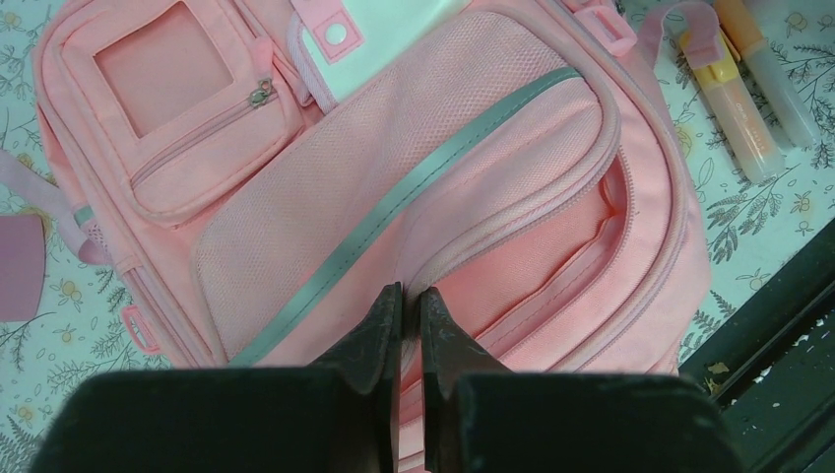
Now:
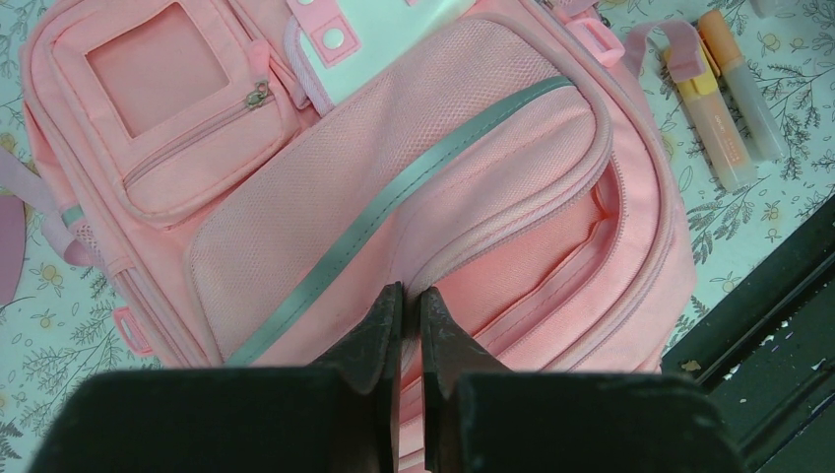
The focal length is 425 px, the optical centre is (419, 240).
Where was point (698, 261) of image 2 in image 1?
[722, 258]
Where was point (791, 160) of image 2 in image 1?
[822, 147]
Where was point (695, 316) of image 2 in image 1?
[721, 316]
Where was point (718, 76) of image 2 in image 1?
[738, 61]
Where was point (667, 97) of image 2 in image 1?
[683, 86]
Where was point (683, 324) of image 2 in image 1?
[708, 325]
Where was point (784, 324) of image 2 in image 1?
[819, 323]
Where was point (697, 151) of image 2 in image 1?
[718, 141]
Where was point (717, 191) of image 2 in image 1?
[741, 183]
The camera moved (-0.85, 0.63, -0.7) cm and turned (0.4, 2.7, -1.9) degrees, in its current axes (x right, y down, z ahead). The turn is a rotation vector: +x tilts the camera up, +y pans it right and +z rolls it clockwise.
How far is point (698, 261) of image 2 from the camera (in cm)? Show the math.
In image 1: (722, 258)
Lens distortion: small
With the camera's turn undone = (722, 258) rotated by (-0.4, -2.7, 1.9) degrees = (692, 270)
Shift in y = 270 - 261 = 9 px, too small to triangulate
Depth by eye: about 31.9 cm
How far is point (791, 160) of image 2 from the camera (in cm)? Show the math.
In image 1: (822, 147)
Lens distortion: small
With the camera's turn undone = (822, 147) rotated by (-0.4, -2.7, 1.9) degrees = (788, 166)
Shift in y = 166 - 160 = 6 px, too small to triangulate
Depth by eye: about 31.6 cm
